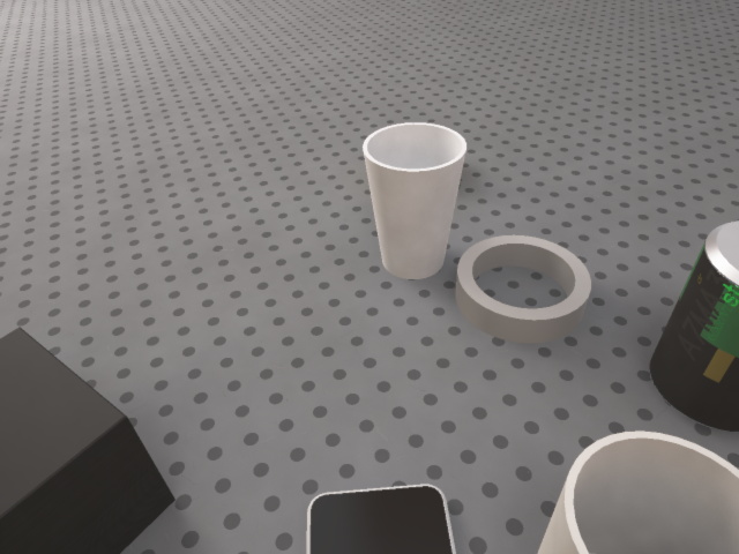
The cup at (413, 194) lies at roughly 0.377m from the camera.
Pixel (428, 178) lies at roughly 0.368m from the camera.
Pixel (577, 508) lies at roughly 0.234m from the camera.
